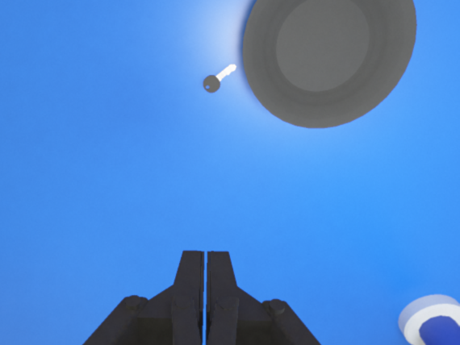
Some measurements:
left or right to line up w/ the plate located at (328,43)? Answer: right
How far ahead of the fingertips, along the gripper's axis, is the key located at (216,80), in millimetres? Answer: About 267 millimetres.
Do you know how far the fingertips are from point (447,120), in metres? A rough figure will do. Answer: Point (447,120) is 0.38 metres away.
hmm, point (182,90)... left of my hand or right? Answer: Left.
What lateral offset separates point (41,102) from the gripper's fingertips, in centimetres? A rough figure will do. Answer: Close to 19 centimetres to the left.
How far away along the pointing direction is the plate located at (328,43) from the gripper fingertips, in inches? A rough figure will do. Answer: Roughly 11 inches ahead of the tips.
